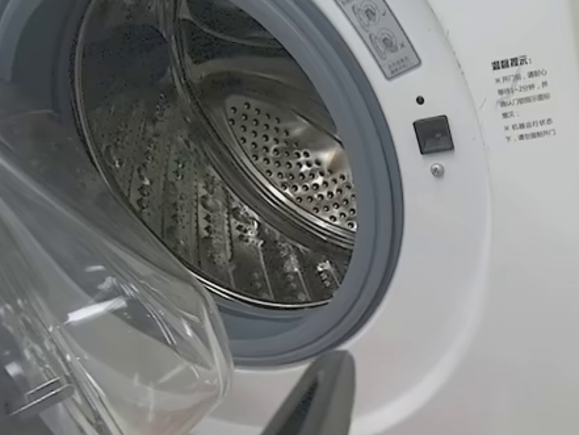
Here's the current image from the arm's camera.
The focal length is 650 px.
the spot at pixel column 525, row 331 distance to camera ... 14.8 inches
the spot at pixel column 519, row 78 depth value ... 12.5 inches
foreground pick, the spot at pixel column 390, row 19 vs the spot at pixel column 271, row 93 ... the spot at pixel column 390, row 19
the spot at pixel column 418, row 362 distance from the spot at pixel column 429, row 208 ... 4.8 inches
